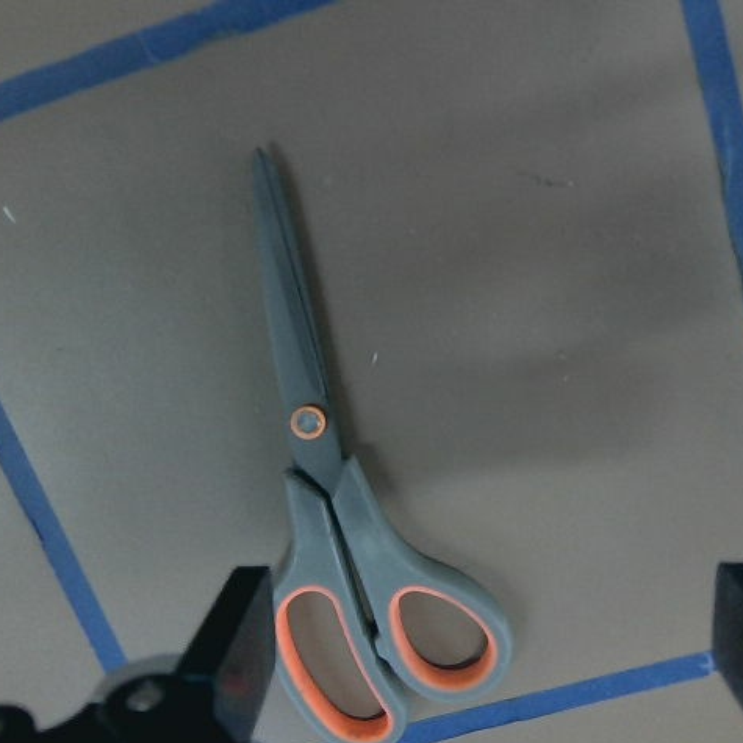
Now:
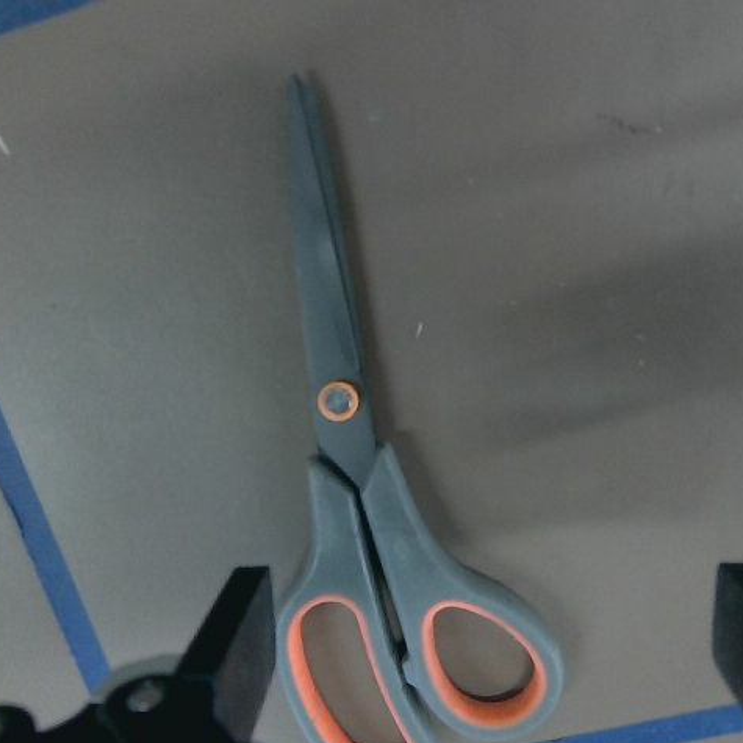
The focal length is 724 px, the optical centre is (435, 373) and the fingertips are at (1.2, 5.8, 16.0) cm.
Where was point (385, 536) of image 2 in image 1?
[354, 535]
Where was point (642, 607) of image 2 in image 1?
[578, 583]
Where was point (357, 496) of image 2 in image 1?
[328, 501]
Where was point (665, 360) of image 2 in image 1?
[585, 376]
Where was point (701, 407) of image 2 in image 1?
[618, 415]
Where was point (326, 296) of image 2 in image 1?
[293, 335]
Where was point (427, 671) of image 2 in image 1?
[396, 646]
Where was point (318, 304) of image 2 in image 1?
[287, 342]
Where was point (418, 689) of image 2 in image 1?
[389, 661]
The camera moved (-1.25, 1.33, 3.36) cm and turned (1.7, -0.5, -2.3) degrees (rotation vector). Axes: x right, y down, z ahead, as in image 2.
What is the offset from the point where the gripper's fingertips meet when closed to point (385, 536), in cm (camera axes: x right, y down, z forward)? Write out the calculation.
Same point in image 1: (354, 535)
Lens distortion: small
Corrected for the turn = (354, 535) rotated by (-1.7, 0.5, 2.3) degrees = (353, 554)
Parallax in x = 353 − 385 = -32 px
Pixels from centre = 353 − 435 = -82 px
Depth = (focal length × move right − pixels from centre × move ahead) / parallax = (724 × (-1.25) − (-82) × 3.36) / (-32) = (-905 − (-275.52)) / (-32) = -629.48 / (-32) = 19.7 cm
Right of the camera = (x − centre x) × depth / focal length = (385 − 435) × 19.7 / 724 = -1.4 cm
Down from the camera = (y − centre y) × depth / focal length = (536 − 373) × 19.7 / 724 = 4.4 cm
From the fingertips = (right, down, depth) − fingertips = (-1.4, 4.4, 19.7) − (1.2, 5.8, 16.0) = (-2.6, -1.4, 3.7) cm
Is that point where the fingertips would close? no
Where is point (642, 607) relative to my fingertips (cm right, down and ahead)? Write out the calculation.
Same point in image 1: (578, 583)
Lens distortion: small
Corrected for the turn = (578, 583) rotated by (-1.7, 0.5, 2.3) degrees = (577, 613)
Parallax in x = 577 − 642 = -65 px
Pixels from centre = 577 − 435 = 142 px
Depth = (focal length × move right − pixels from centre × move ahead) / parallax = (724 × (-1.25) − 142 × 3.36) / (-65) = (-905 − 477.12) / (-65) = -1382.12 / (-65) = 21.3 cm
Right of the camera = (x − centre x) × depth / focal length = (642 − 435) × 21.3 / 724 = 6.1 cm
Down from the camera = (y − centre y) × depth / focal length = (607 − 373) × 21.3 / 724 = 6.9 cm
From the fingertips = (right, down, depth) − fingertips = (6.1, 6.9, 21.3) − (1.2, 5.8, 16.0) = (4.9, 1.1, 5.3) cm
Is that point where the fingertips would close? no
